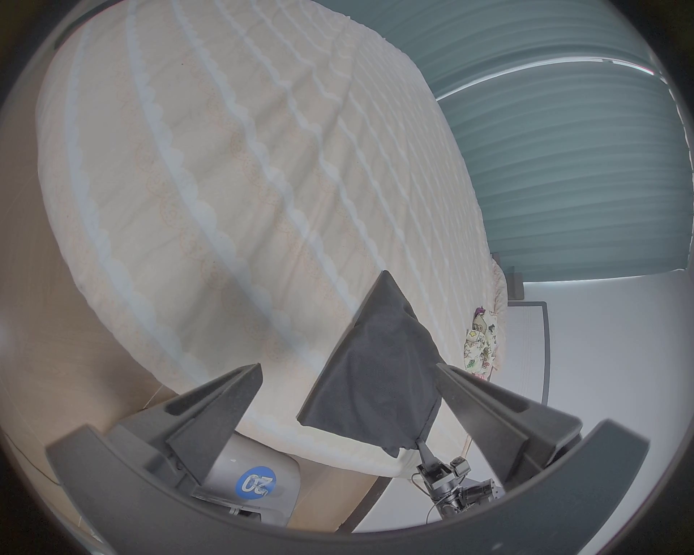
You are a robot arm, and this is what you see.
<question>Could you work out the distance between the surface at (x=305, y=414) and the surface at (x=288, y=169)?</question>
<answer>24.0 centimetres.</answer>
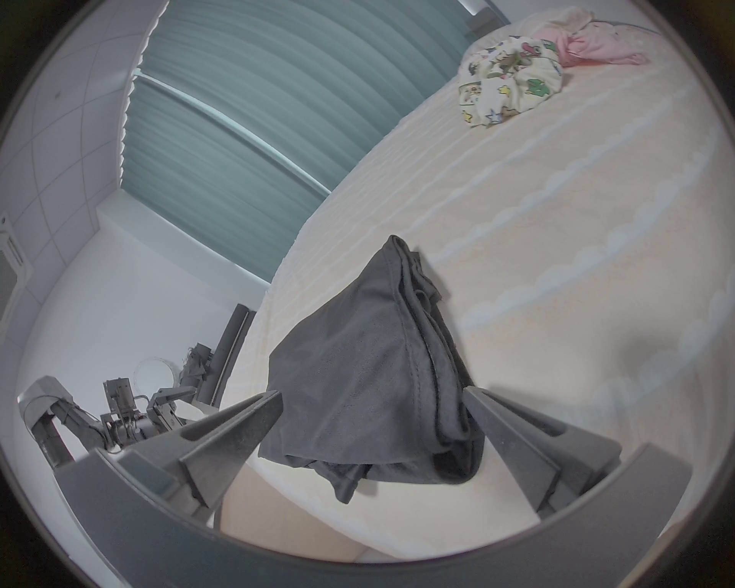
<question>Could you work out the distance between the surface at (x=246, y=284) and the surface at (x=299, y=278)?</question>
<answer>221.9 centimetres.</answer>
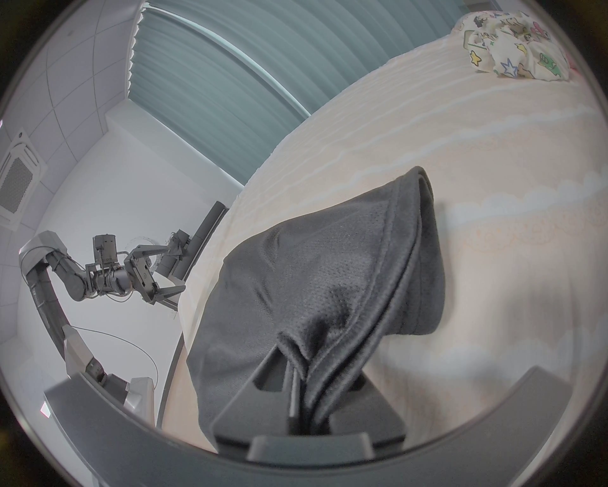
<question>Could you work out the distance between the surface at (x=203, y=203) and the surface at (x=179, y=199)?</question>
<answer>34.7 centimetres.</answer>
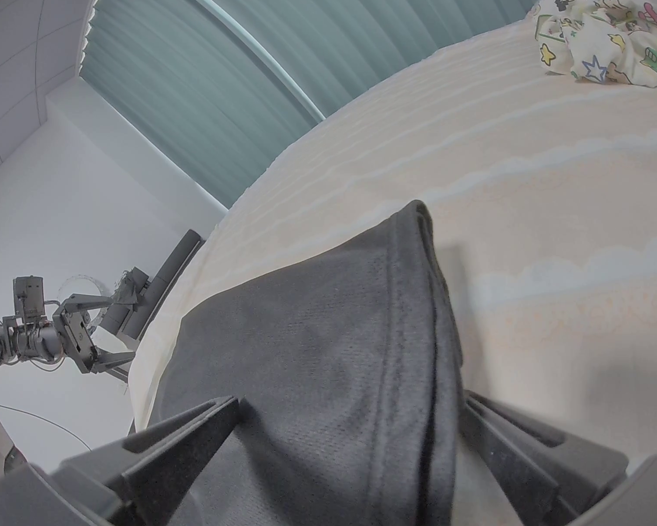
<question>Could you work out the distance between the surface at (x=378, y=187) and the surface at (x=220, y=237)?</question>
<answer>62.5 centimetres.</answer>
